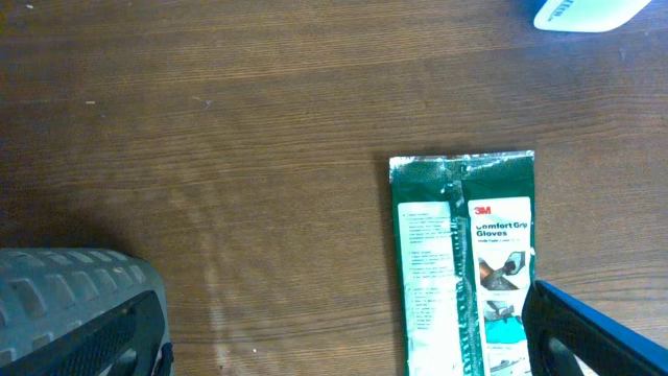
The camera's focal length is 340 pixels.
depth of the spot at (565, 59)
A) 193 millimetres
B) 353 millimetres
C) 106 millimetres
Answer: B
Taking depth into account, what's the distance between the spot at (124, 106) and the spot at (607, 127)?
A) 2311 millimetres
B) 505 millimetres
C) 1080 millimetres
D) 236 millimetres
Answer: B
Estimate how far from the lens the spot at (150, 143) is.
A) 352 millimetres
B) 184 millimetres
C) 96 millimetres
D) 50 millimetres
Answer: A
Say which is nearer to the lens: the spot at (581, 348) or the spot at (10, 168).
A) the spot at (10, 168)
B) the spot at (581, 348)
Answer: B
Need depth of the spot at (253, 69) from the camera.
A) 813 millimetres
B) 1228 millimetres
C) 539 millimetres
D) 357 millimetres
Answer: D
